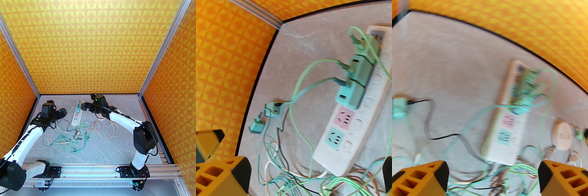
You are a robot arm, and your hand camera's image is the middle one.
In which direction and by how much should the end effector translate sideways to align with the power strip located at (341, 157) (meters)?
0.049 m to the right

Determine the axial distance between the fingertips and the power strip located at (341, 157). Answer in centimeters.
Approx. 10.5 cm

